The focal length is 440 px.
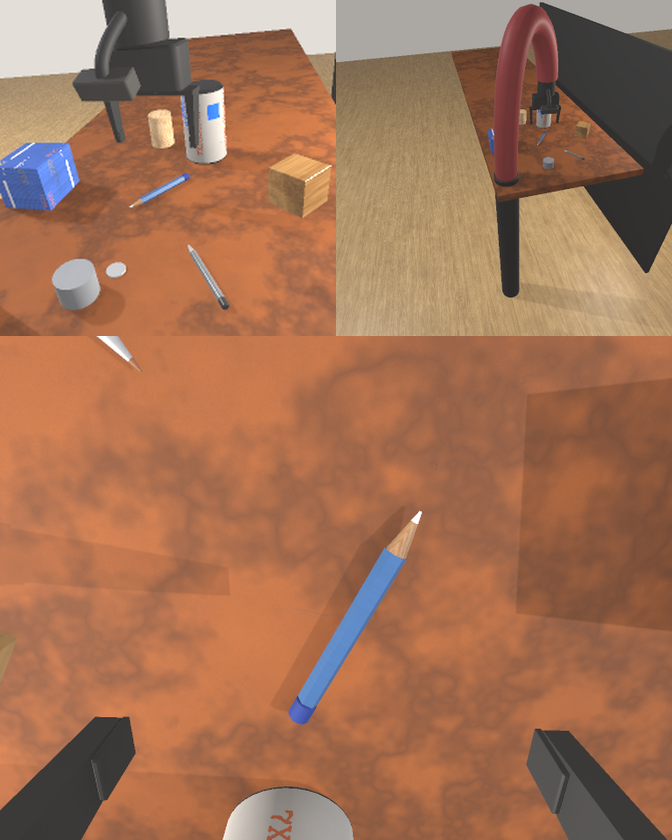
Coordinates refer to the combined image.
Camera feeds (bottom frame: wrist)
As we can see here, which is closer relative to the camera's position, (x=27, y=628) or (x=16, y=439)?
(x=16, y=439)

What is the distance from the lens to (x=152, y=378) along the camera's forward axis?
153mm

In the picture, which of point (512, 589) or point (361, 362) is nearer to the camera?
point (361, 362)

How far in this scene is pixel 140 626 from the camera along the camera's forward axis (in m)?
0.189

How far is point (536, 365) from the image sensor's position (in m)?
0.150

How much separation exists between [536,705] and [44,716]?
23.2 cm

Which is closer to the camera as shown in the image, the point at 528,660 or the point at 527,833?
the point at 528,660

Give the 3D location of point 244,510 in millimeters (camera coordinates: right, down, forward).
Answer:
(-36, -30, 170)

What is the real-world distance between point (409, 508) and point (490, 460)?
0.034 m

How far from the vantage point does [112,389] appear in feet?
0.507

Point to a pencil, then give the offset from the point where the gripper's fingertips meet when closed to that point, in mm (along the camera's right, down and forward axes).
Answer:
(354, 623), offset (9, -24, 68)

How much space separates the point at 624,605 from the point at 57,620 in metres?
0.242

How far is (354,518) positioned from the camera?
0.171m

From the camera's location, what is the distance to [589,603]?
0.183 metres

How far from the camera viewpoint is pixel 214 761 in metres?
0.217

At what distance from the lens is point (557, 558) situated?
176 mm

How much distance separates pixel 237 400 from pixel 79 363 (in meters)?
0.055

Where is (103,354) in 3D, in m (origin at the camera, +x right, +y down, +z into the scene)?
(-0.080, -0.081, 0.150)
